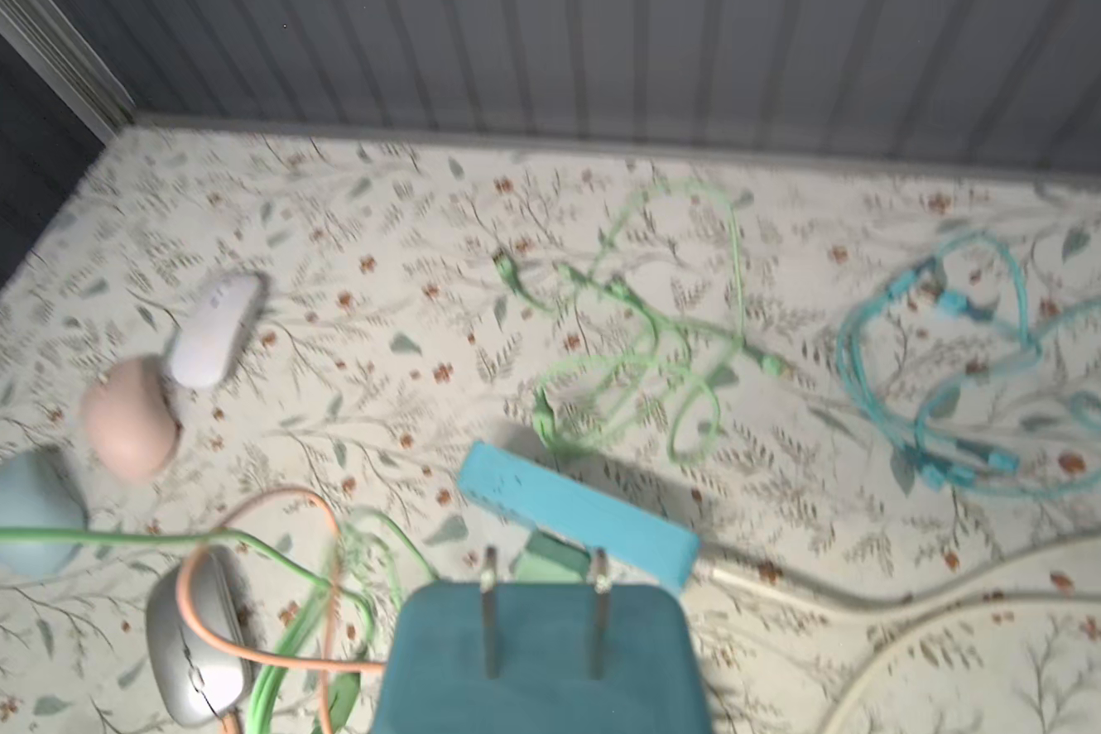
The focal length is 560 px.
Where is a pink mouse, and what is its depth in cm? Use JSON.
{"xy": [128, 422], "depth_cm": 44.5}
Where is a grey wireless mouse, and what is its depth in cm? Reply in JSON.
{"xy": [200, 677], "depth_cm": 36.3}
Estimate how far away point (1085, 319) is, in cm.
39.6
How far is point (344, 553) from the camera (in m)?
0.41
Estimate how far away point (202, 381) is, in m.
0.47
